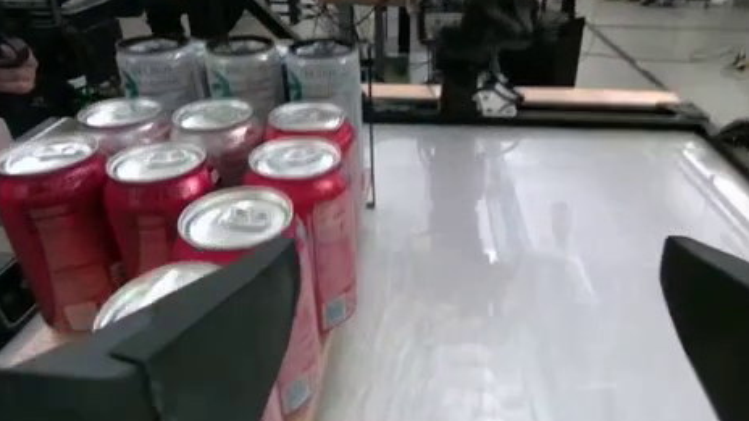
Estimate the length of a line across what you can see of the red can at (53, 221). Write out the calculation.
Physical size ~ 12.2 cm
Opposite edges: (43, 139), (68, 331)
Size in pixels = sqrt((68 - 43)**2 + (331 - 139)**2) = 194 px
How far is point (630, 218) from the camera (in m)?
0.57
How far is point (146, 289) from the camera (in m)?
0.21
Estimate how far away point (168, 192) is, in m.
0.29
